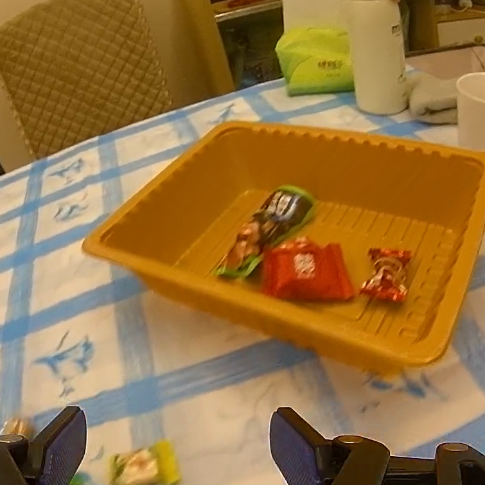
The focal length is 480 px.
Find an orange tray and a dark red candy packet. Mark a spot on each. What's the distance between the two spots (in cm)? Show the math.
Orange tray: pixel (423, 198), depth: about 35.8 cm
Dark red candy packet: pixel (302, 270), depth: about 33.6 cm
Offset in the image plane: about 13.3 cm
Depth offset = 35.8 - 33.6 = 2.2 cm
Total distance = sqrt(offset in the image plane^2 + depth offset^2) = sqrt(13.3^2 + 2.2^2) = 13.5 cm
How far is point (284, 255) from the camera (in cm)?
34.3
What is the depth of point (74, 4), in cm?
106.2
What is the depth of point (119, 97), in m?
1.222
